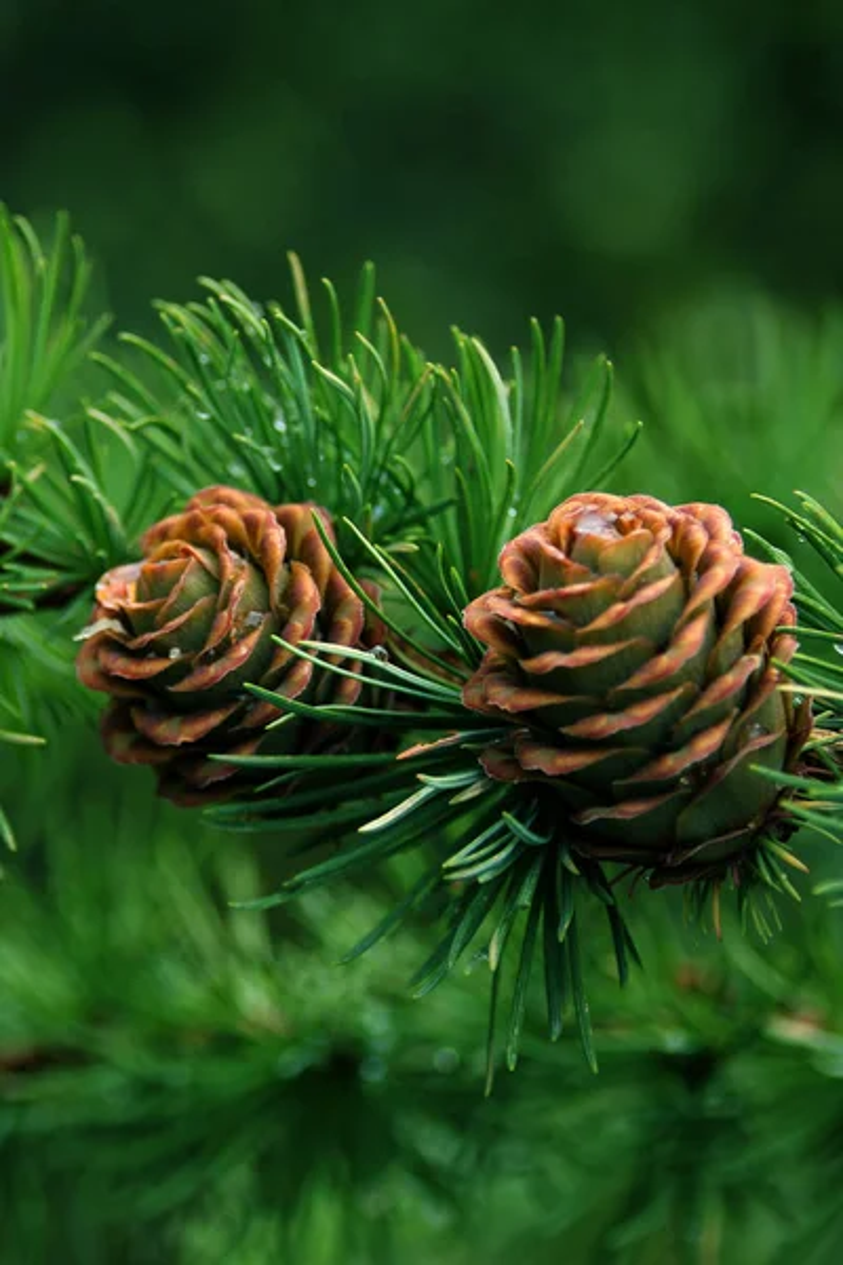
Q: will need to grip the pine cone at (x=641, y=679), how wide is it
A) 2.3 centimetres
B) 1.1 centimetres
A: A
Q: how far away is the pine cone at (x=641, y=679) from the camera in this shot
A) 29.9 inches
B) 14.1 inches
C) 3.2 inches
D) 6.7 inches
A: D
